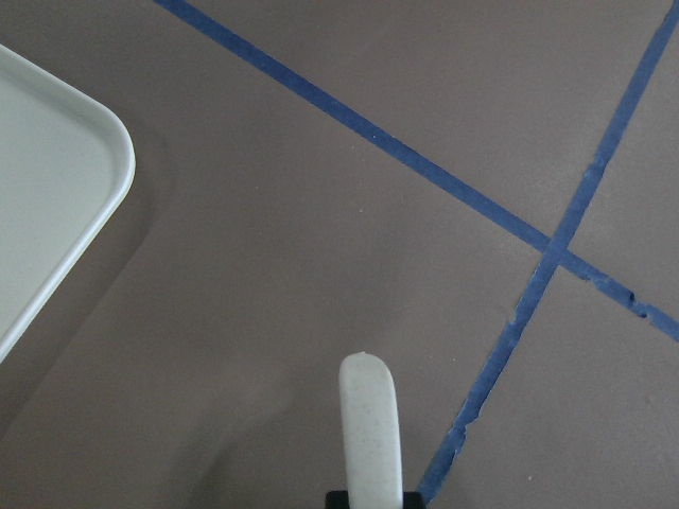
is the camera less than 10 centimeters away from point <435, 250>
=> No
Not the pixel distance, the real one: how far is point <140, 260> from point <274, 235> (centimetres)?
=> About 6.4 centimeters
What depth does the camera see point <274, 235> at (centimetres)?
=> About 24.5 centimeters
